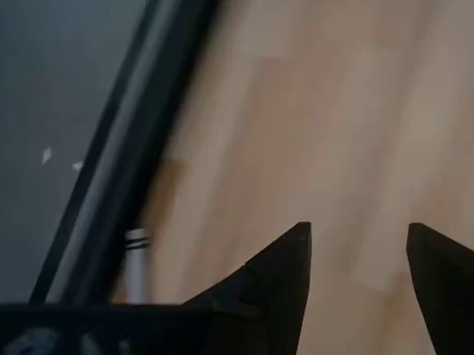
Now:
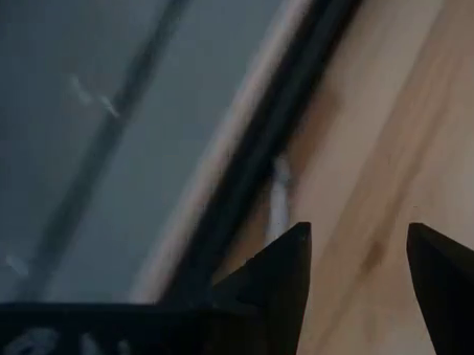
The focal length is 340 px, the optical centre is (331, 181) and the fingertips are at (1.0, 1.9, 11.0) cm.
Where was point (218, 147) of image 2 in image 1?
[80, 225]
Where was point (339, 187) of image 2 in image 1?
[183, 249]
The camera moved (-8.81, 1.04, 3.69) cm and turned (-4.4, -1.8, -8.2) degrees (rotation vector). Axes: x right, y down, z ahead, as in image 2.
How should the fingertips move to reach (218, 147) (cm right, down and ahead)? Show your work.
Same point in image 1: (80, 225)
Lens distortion: small
With the camera's turn undone = (80, 225) rotated by (4.4, 1.8, 8.2) degrees = (95, 164)
Parallax in x = 95 - 218 = -123 px
Pixels from centre = 95 - 331 = -236 px
Depth = (focal length * move right - pixels from centre * move ahead) / parallax = (340 * (-8.81) - (-236) * 3.69) / (-123) = (-2995.4 - (-870.84)) / (-123) = -2124.56 / (-123) = 17.3 cm
Right of the camera = (x - centre x) * depth / focal length = (218 - 331) * 17.3 / 340 = -5.7 cm
Down from the camera = (y - centre y) * depth / focal length = (147 - 181) * 17.3 / 340 = -1.7 cm
Offset = (right, down, depth) - fingertips = (-5.7, -1.7, 17.3) - (1.0, 1.9, 11.0) = (-6.7, -3.6, 6.3) cm
Between the fingers? no
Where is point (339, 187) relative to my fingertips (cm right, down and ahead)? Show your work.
Same point in image 1: (183, 249)
Lens distortion: small
With the camera's turn undone = (183, 249) rotated by (4.4, 1.8, 8.2) degrees = (191, 201)
Parallax in x = 191 - 339 = -148 px
Pixels from centre = 191 - 331 = -140 px
Depth = (focal length * move right - pixels from centre * move ahead) / parallax = (340 * (-8.81) - (-140) * 3.69) / (-148) = (-2995.4 - (-516.6)) / (-148) = -2478.8 / (-148) = 16.7 cm
Right of the camera = (x - centre x) * depth / focal length = (339 - 331) * 16.7 / 340 = 0.4 cm
Down from the camera = (y - centre y) * depth / focal length = (187 - 181) * 16.7 / 340 = 0.3 cm
Offset = (right, down, depth) - fingertips = (0.4, 0.3, 16.7) - (1.0, 1.9, 11.0) = (-0.6, -1.6, 5.7) cm
Between the fingers? no
